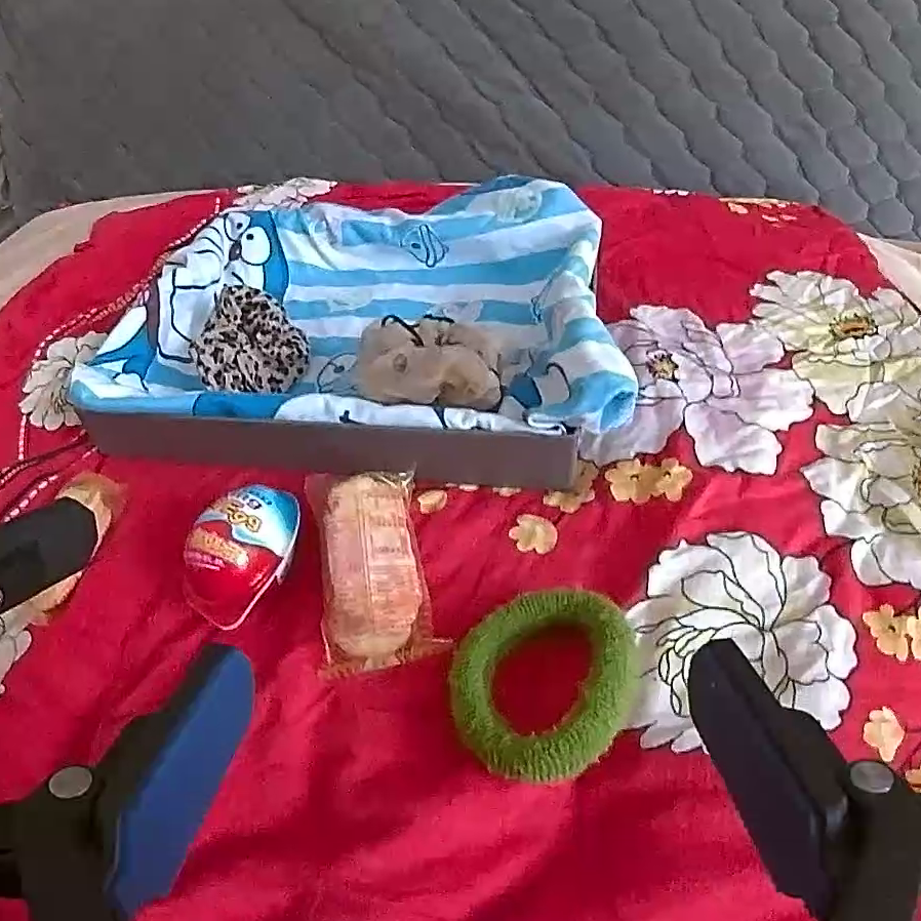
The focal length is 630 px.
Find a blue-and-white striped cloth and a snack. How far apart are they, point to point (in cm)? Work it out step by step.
Blue-and-white striped cloth: at (441, 253), depth ≈ 44.4 cm
Snack: at (369, 566), depth ≈ 25.8 cm
Offset in the image plane ≈ 20.3 cm
Depth offset = 44.4 - 25.8 = 18.6 cm
Distance = sqrt(offset in the image plane^2 + depth offset^2) = sqrt(20.3^2 + 18.6^2) = 27.5 cm
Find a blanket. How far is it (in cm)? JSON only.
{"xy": [379, 838], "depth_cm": 19.4}
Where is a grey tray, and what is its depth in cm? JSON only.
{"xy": [338, 450], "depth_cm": 31.5}
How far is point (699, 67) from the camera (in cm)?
52.7
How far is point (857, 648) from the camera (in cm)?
22.6
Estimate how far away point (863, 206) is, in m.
0.578
